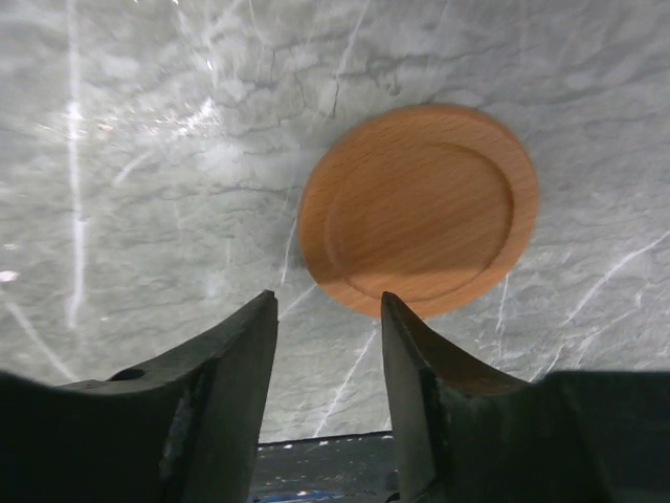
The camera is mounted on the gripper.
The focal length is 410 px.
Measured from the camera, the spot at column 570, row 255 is 17.5 centimetres away.
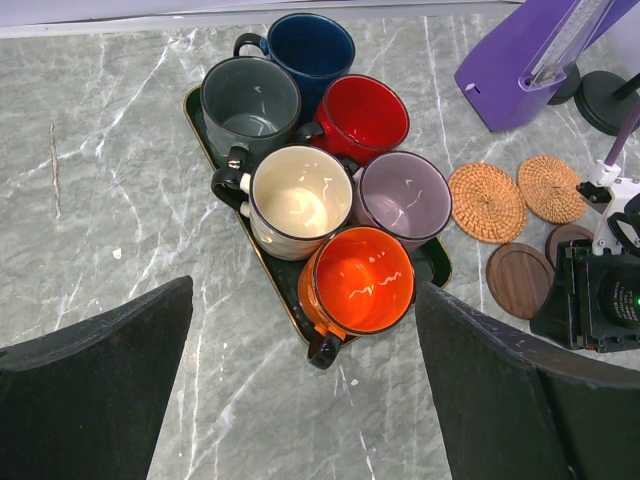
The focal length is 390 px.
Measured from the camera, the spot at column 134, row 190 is 39.5 centimetres away.
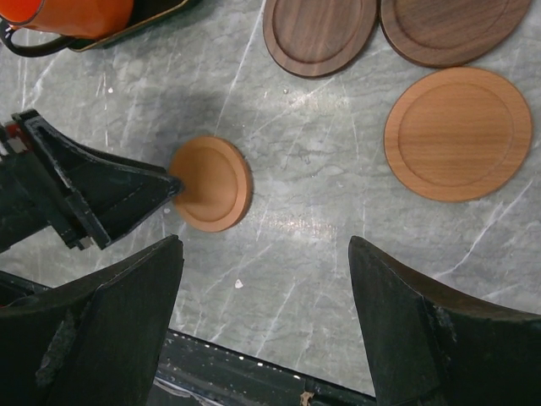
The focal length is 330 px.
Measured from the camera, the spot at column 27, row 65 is 40.0 centimetres away.
